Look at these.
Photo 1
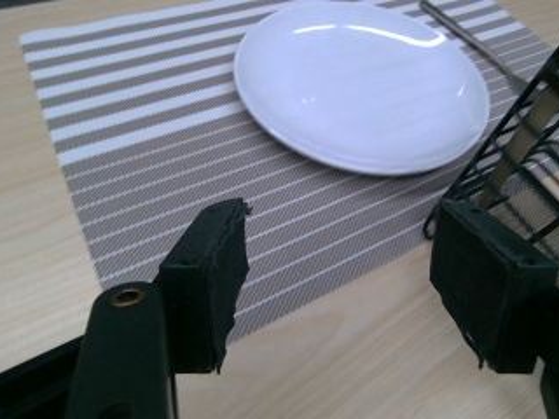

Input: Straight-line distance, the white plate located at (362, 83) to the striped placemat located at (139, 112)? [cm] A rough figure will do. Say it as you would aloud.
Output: seventeen centimetres
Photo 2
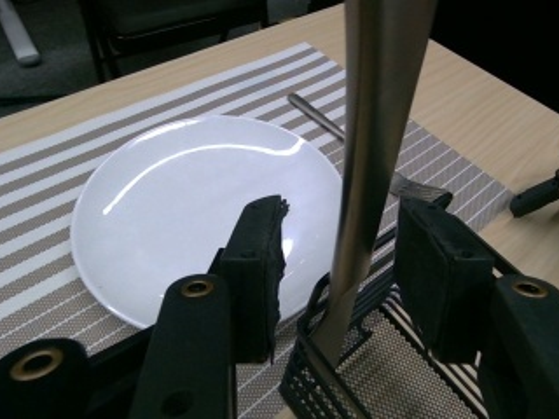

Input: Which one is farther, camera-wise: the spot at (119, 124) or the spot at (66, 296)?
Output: the spot at (119, 124)
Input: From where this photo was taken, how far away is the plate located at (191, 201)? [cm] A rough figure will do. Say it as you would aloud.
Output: thirty centimetres
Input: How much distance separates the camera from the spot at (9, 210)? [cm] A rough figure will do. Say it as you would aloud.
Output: thirty centimetres
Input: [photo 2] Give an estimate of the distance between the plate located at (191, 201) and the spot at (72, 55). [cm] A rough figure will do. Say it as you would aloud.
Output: one hundred fifty-two centimetres
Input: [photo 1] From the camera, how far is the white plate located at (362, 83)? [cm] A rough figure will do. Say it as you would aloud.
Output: thirty-one centimetres
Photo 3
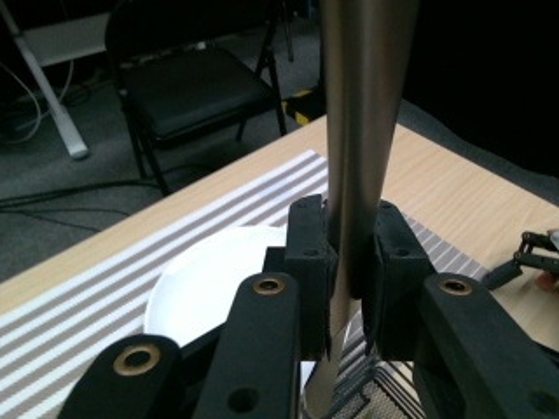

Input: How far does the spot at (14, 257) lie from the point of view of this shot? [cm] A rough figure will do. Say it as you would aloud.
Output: one hundred thirty-one centimetres
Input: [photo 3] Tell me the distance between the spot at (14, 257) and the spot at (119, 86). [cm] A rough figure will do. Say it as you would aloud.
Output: seventy-five centimetres
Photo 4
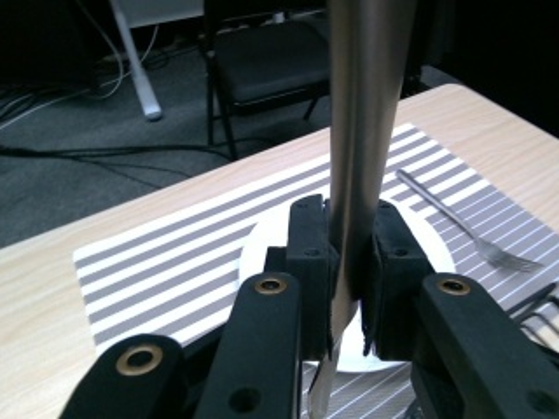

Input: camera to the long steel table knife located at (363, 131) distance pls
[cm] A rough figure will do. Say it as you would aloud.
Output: six centimetres
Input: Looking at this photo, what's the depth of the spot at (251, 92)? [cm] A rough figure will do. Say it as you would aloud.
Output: one hundred one centimetres
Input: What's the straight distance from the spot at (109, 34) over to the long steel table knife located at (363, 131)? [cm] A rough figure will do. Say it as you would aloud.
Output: two hundred twenty-eight centimetres
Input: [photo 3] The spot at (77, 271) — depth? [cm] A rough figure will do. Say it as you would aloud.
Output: forty-four centimetres
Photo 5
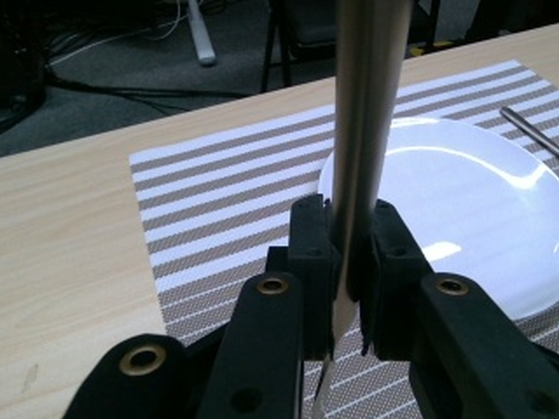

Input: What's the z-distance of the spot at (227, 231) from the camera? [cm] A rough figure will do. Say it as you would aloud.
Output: thirty centimetres
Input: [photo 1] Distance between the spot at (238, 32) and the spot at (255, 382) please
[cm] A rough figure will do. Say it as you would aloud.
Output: twenty-nine centimetres
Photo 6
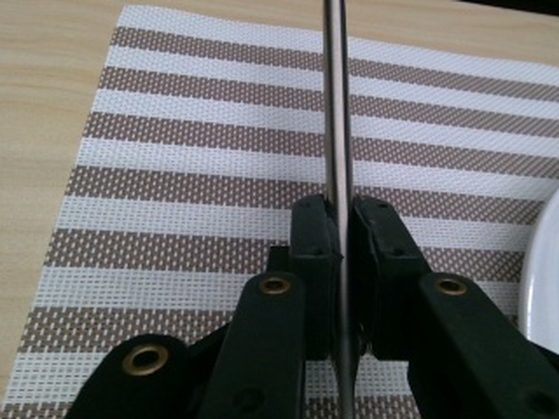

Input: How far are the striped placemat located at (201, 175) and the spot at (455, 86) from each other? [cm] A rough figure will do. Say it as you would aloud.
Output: twelve centimetres
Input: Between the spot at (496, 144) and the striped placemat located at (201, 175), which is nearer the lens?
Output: the striped placemat located at (201, 175)
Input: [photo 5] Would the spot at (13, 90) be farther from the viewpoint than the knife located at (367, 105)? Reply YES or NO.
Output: YES
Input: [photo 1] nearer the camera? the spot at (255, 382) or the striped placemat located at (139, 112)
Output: the spot at (255, 382)
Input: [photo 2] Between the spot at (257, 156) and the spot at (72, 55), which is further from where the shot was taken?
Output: the spot at (72, 55)
